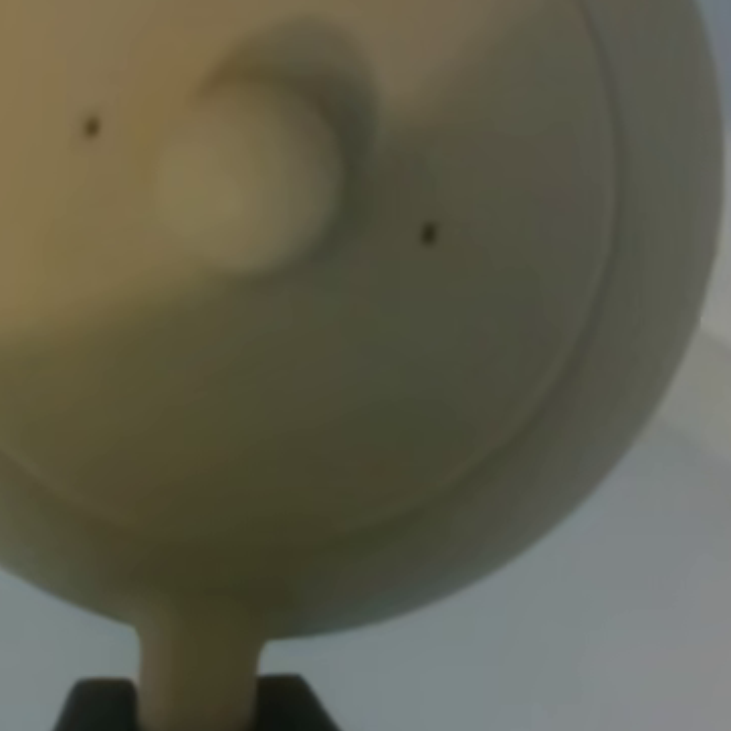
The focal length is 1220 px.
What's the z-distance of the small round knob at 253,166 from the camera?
It's roughly 3.5 inches from the lens.
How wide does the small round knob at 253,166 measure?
It's about 0.5 inches across.
